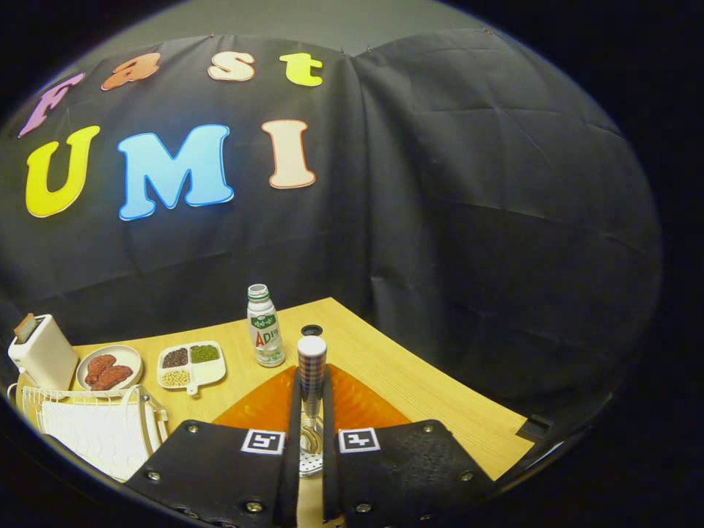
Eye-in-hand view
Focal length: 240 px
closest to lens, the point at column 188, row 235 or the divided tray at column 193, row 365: The divided tray at column 193, row 365
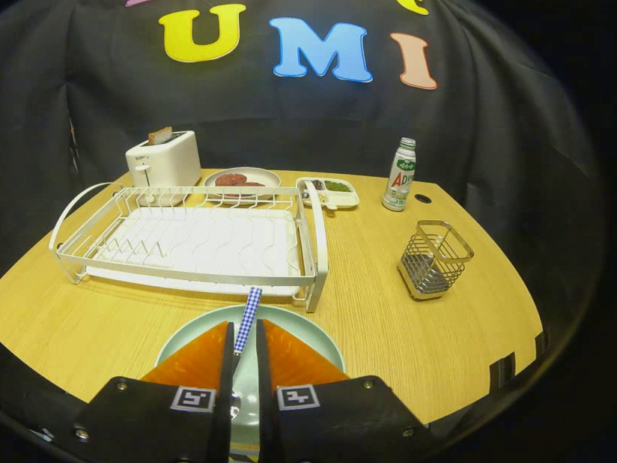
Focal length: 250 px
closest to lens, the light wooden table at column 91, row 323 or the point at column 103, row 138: The light wooden table at column 91, row 323
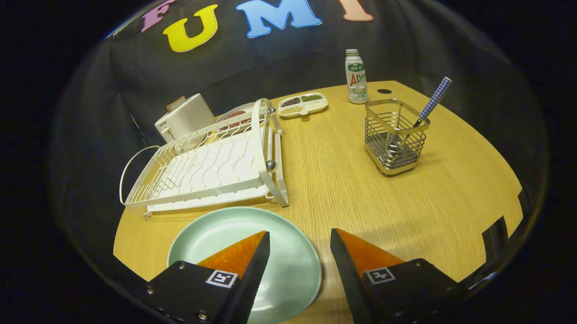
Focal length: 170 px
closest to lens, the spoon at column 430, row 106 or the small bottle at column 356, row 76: The spoon
